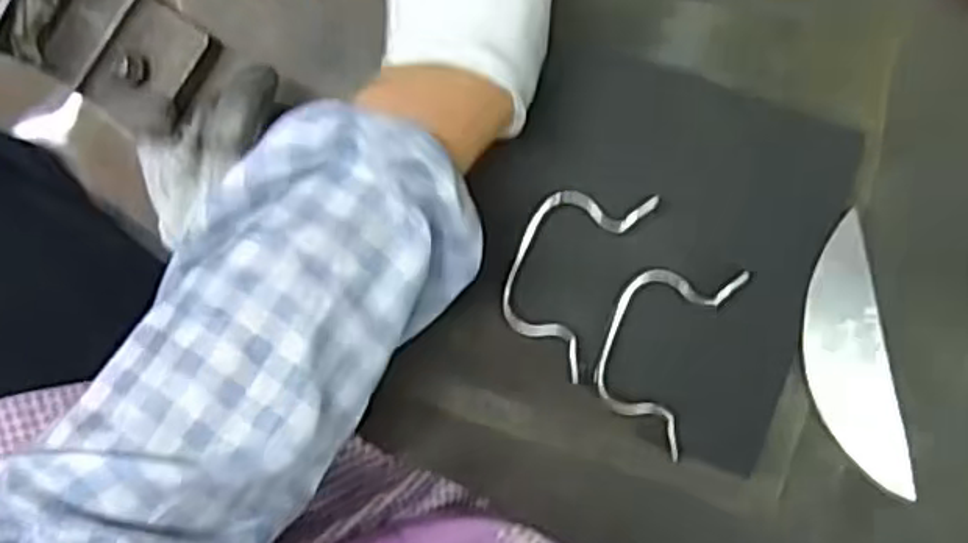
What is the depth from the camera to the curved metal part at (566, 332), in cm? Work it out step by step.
Edges: (655, 194), (571, 383)
True size across the view ≈ 10.0 cm
Apparent size = √((655 − 571)² + (383 − 194)²) = 207 px
Focal length ≈ 920 px
Depth = focal length × true size / apparent size = 920 × 10.0 / 207 = 44.4 cm
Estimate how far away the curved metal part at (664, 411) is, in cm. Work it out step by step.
Edges: (749, 270), (672, 461)
True size across the view ≈ 10.0 cm
Apparent size = √((749 − 672)² + (461 − 270)²) = 206 px
Depth = focal length × true size / apparent size = 920 × 10.0 / 206 = 44.7 cm
